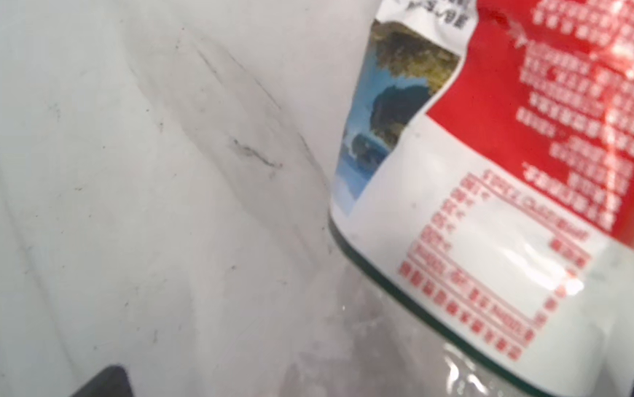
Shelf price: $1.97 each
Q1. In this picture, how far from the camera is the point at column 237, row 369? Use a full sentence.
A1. The camera sees the point at column 237, row 369 at a depth of 16.0 centimetres.

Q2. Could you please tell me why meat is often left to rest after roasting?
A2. Resting helps the meat hold on to its juices when it is sliced.

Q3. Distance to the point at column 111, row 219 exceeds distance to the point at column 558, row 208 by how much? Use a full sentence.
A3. Taking the point at column 558, row 208 as the reference, the point at column 111, row 219 is farther away by 11.8 centimetres.

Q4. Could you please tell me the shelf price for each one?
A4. The shelf price is $1.97 each.

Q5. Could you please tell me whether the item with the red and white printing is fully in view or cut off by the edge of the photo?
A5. It is cut off by the edge of the photo, so only part of it is visible.

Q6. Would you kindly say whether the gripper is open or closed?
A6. I'm afraid it isn't possible to tell, as too little of the gripper can be seen.

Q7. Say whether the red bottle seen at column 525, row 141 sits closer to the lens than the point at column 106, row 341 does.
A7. yes

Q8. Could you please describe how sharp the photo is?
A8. Rather blurry and soft

